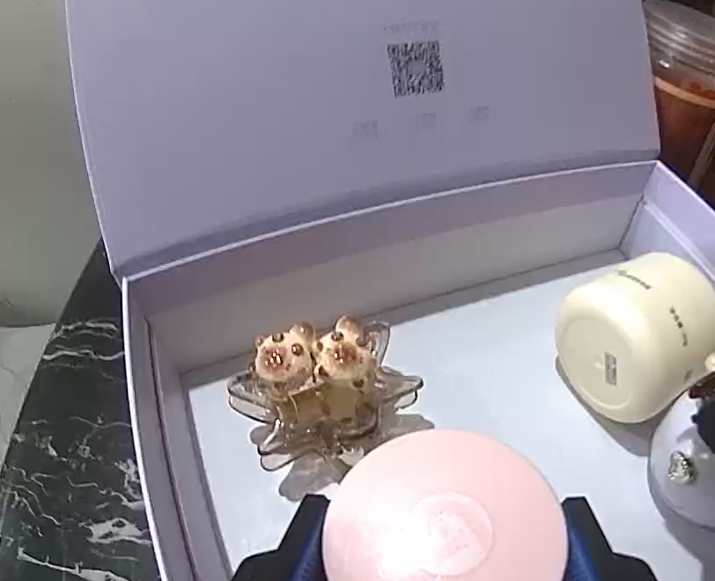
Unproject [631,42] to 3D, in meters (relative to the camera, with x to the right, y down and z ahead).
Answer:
(0.110, -0.110, 0.192)

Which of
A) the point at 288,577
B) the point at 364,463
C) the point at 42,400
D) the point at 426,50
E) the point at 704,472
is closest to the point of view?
the point at 288,577

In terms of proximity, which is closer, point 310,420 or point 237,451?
point 310,420

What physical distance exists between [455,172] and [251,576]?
0.15 meters

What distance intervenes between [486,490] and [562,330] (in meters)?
0.10

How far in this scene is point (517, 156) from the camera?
0.19m

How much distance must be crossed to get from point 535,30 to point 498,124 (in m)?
0.04

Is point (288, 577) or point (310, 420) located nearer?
point (288, 577)

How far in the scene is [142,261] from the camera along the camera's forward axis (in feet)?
0.54

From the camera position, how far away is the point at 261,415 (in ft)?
0.56

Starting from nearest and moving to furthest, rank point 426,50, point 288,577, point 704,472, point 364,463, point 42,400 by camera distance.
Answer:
point 288,577 → point 364,463 → point 704,472 → point 426,50 → point 42,400

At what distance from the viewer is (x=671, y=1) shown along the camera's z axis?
8.44 inches

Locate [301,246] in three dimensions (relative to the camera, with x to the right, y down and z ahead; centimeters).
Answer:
(-1.9, -1.5, 18.3)

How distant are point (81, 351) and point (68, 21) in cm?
13.9

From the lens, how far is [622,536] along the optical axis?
153mm

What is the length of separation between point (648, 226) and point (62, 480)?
0.27m

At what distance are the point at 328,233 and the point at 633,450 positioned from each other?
13.6cm

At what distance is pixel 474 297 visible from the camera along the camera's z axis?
0.23 meters

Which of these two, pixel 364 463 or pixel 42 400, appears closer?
pixel 364 463

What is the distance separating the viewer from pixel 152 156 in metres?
0.16

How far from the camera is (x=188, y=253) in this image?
170mm

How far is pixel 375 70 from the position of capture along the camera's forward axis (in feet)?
0.56

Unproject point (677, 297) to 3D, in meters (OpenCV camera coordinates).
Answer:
(0.104, 0.000, 0.155)
